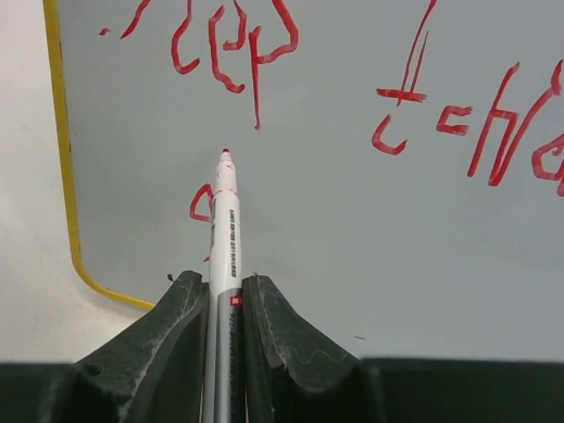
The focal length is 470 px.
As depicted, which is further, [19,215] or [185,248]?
[19,215]

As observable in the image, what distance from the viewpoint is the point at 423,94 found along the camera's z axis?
0.18m

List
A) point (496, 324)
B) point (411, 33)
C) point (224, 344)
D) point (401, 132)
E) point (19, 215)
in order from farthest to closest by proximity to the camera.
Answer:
point (19, 215), point (496, 324), point (401, 132), point (411, 33), point (224, 344)

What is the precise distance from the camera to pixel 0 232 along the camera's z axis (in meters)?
0.31

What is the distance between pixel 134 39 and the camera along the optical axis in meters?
0.19

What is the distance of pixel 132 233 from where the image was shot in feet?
0.82

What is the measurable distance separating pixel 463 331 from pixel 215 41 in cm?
18.1

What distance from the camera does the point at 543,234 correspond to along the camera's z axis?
206 mm

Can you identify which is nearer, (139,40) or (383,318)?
(139,40)

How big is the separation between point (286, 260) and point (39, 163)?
0.762 feet

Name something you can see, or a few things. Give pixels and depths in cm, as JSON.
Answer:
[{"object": "white red-tipped marker", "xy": [223, 243], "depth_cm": 15.4}]

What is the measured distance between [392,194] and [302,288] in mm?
72

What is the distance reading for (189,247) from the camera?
24.7 cm

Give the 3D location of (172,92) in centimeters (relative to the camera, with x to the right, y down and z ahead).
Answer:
(-4.7, -5.1, 19.9)

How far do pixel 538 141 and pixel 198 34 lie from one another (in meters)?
0.14

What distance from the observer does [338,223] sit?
8.67 inches

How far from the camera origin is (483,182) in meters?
0.20

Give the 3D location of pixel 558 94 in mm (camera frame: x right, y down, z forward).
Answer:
(96, -41, 175)
